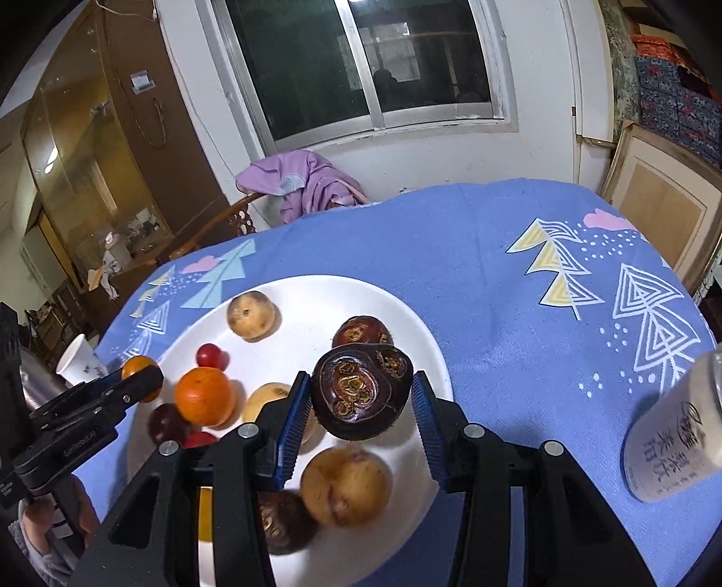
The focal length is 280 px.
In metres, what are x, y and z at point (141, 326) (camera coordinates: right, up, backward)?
(-0.360, -0.030, -0.345)

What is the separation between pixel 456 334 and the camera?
0.665 feet

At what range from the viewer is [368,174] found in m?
1.10

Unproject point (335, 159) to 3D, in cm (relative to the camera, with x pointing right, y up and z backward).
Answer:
(-12.0, 63.5, -106.9)

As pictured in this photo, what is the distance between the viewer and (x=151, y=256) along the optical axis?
0.84 meters

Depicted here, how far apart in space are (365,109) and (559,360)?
125.5cm

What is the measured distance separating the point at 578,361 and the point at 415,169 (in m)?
1.10

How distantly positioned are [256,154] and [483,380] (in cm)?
135.8

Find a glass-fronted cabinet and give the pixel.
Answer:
[90,180]

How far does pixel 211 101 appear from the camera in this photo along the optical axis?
85.4 centimetres

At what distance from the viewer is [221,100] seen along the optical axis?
2.813ft

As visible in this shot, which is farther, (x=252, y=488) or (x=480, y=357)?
(x=480, y=357)

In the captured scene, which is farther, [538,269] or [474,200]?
[474,200]

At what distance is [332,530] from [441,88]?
1.35m

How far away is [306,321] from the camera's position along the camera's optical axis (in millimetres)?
241

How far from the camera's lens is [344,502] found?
4.04 inches

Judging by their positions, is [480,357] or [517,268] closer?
[480,357]

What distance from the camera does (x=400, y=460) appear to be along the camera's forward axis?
0.456 ft
